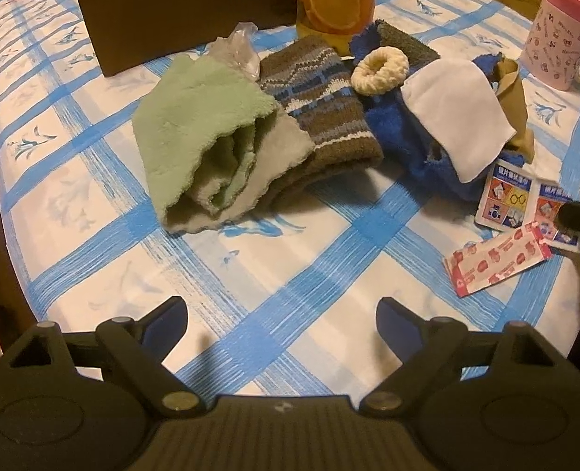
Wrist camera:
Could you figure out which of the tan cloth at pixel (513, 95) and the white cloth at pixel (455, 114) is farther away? The tan cloth.
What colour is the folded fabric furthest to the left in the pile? Pale green
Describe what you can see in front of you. A table covered in a white and blue patterned cloth has a heap of crumpled fabrics towards the back, in green, brown, grey, blue and white. To the right are some small flat packets, one of them red and pink, and a pink container stands in the far corner. A dark brown box-like object and an amber-coloured container are at the back, and black gripper parts fill the near edge.
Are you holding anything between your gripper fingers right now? No, nothing is held.
